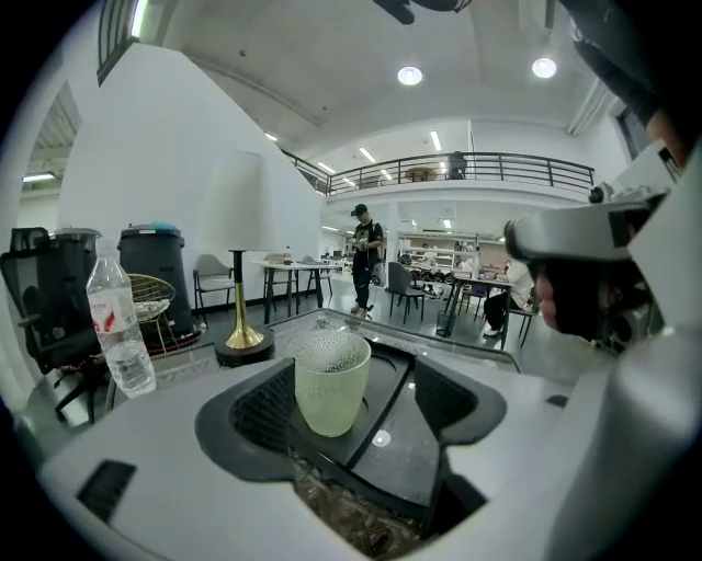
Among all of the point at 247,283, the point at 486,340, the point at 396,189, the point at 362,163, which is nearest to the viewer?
the point at 486,340

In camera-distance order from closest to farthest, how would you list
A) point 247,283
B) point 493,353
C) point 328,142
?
point 493,353 < point 247,283 < point 328,142

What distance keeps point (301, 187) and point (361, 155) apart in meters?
5.167

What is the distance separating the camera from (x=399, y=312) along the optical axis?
264.1 cm

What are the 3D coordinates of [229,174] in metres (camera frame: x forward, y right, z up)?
(0.197, -0.196, 0.166)

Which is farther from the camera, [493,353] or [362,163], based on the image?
[362,163]

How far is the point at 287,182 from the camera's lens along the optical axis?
2.489 m

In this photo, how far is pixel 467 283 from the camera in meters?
1.440

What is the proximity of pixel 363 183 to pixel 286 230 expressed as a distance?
3.287 metres

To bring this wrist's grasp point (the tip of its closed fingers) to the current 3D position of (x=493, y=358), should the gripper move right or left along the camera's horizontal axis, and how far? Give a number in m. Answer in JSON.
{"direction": "right", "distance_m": 0.332}

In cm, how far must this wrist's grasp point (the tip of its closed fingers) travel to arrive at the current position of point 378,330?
38.9

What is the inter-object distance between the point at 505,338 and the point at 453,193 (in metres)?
3.248

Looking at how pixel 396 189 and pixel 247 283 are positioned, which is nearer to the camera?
pixel 247 283

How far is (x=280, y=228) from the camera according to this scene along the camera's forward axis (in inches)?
101.30

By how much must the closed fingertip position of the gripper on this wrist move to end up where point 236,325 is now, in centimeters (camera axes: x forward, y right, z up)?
(17.6, -24.5, -3.9)

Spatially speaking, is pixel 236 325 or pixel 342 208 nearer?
pixel 236 325

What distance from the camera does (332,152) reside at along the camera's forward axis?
6025mm

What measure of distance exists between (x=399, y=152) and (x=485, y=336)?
23.686 ft

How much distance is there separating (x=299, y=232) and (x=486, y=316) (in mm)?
3191

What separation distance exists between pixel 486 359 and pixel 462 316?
2.627 m

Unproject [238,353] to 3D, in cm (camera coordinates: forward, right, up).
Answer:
(25.2, -21.2, -13.4)

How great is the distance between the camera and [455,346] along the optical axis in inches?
14.91

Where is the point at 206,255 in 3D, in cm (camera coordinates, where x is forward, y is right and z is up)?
(163.9, -182.6, 30.2)

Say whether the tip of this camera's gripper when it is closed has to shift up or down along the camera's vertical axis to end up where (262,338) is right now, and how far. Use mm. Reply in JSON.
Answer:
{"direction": "down", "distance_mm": 72}

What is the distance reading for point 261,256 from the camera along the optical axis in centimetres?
239.9

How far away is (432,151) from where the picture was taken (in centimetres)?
526.9

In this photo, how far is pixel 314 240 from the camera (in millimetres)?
3288
